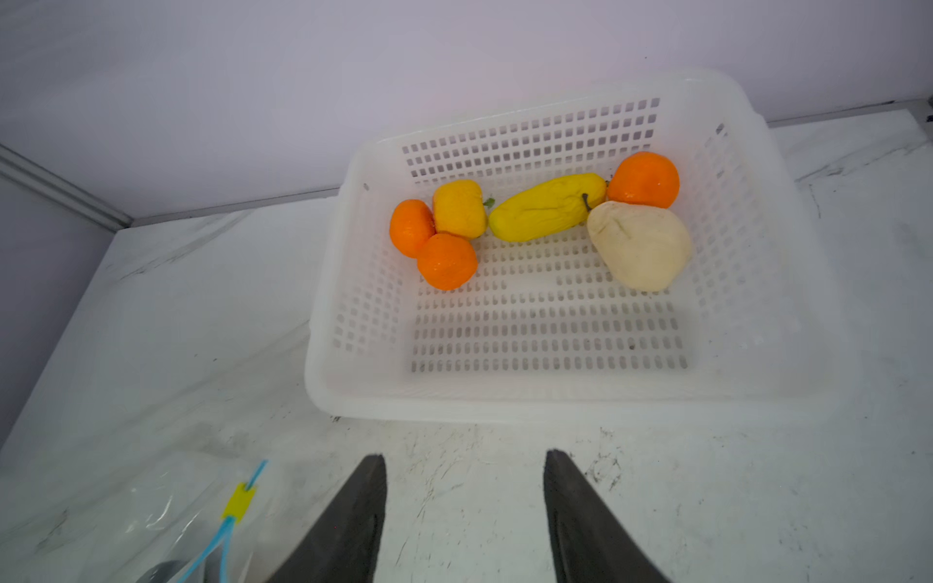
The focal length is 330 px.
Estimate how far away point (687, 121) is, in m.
0.291
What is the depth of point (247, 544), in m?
0.317
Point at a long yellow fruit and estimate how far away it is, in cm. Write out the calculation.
Position in the image: (542, 211)
Endpoints: (491, 229), (606, 187)
Span in pixels = √((606 - 491)² + (229 - 187)²) = 122 px
True span ≈ 11.9 cm
Distance from the camera = focal length · true span / span in pixels = 330 · 11.9 / 122 = 32.2 cm
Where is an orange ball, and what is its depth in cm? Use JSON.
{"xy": [646, 180], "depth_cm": 30.0}
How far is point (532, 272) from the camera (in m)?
0.348
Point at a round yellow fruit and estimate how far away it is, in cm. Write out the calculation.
Position in the image: (458, 207)
Endpoints: (433, 216), (483, 206)
Span in pixels = √((483 - 433)² + (216 - 206)²) = 51 px
True span ≈ 5.2 cm
Distance from the camera = focal length · true span / span in pixels = 330 · 5.2 / 51 = 33.6 cm
